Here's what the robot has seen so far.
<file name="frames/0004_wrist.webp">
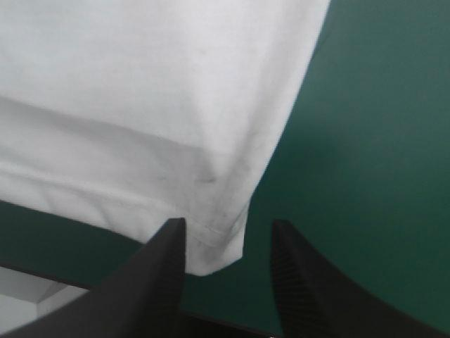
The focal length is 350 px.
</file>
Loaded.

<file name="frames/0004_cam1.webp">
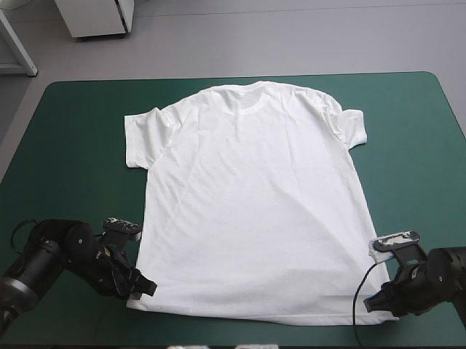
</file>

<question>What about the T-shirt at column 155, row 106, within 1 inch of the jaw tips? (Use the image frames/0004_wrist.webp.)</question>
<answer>No.</answer>
